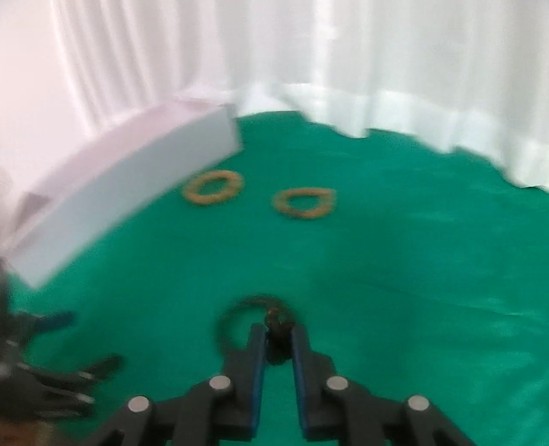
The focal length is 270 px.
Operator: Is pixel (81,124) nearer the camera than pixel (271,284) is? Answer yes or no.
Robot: no
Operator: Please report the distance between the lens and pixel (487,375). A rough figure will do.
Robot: Around 141 mm.
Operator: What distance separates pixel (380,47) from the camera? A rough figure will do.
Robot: Approximately 375 mm.
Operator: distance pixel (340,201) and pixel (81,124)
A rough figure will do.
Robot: Close to 1218 mm.
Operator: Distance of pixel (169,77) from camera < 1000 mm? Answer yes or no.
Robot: yes
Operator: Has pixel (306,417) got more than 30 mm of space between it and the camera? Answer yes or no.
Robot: yes
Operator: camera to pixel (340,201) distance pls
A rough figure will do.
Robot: It's roughly 342 mm from the lens.
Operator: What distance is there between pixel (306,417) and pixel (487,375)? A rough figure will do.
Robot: Roughly 207 mm.
